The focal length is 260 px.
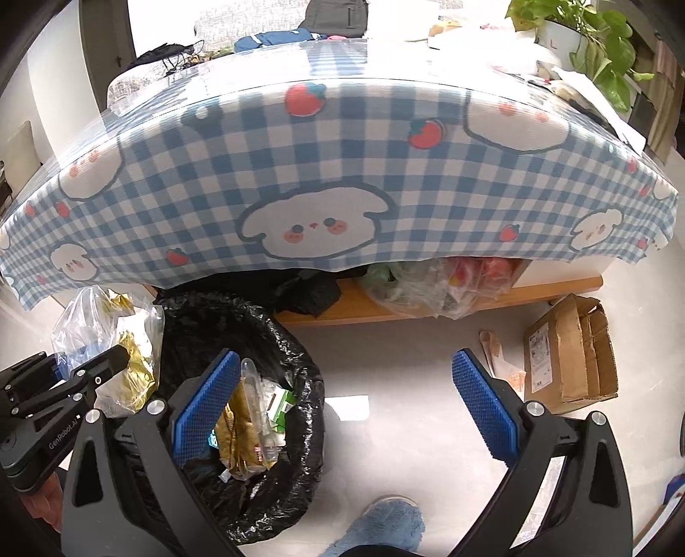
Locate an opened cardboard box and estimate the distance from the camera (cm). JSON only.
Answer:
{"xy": [570, 347], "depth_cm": 32.5}

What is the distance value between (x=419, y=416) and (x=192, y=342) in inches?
15.90

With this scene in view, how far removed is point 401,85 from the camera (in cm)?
12.3

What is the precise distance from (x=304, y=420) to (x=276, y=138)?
219 millimetres

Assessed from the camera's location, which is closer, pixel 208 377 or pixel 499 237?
pixel 208 377

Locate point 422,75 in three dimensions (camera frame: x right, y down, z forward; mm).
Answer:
(51, -141, 138)

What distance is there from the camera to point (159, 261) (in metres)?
0.218

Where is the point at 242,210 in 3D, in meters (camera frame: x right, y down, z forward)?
(-0.083, -0.053, 0.189)

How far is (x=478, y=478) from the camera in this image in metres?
0.357

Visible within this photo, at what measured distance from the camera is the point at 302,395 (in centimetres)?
21.3

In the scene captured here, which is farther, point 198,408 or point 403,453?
point 403,453

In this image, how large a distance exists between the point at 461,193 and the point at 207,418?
217mm

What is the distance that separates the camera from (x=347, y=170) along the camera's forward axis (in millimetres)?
170

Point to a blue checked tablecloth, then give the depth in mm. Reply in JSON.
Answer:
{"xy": [326, 180], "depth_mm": 175}

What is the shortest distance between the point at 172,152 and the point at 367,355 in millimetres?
459

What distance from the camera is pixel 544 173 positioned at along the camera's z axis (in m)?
0.166

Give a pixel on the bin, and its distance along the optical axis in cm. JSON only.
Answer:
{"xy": [300, 411], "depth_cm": 21.0}

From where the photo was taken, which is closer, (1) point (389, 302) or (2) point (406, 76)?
(2) point (406, 76)

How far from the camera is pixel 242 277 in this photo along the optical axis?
30.9cm

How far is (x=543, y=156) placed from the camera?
153 mm
